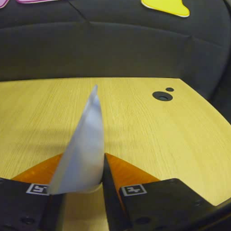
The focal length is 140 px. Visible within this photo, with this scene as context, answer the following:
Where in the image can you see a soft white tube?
[85,144]

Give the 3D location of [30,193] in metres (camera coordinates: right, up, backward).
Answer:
(-0.046, -0.055, -0.055)

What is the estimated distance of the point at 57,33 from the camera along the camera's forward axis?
0.882ft

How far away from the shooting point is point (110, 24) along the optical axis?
277 mm

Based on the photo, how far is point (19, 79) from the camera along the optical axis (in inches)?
14.77

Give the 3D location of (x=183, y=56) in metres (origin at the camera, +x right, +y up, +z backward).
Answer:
(0.258, 0.223, -0.380)

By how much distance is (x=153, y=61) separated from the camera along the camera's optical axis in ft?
1.313

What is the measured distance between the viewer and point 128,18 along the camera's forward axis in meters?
0.264

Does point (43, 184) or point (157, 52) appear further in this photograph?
point (157, 52)

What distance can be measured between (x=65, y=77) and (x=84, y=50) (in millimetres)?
128

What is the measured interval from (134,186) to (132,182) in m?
0.013

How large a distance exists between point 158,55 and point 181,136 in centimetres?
29.1

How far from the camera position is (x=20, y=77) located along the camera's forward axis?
36.7 centimetres

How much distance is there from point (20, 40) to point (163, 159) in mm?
465

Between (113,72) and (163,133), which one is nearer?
(163,133)

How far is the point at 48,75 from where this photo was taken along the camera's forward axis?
1.274ft

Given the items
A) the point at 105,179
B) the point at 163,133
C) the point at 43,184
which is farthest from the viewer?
the point at 163,133

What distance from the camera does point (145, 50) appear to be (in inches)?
14.14
